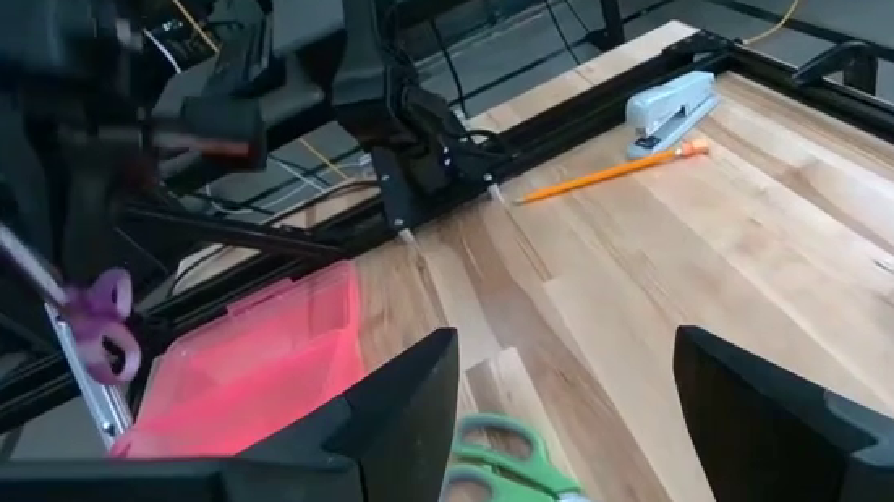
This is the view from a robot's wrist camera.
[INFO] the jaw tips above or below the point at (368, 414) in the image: above
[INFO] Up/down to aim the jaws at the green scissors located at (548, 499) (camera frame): down
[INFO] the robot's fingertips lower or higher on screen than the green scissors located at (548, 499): higher
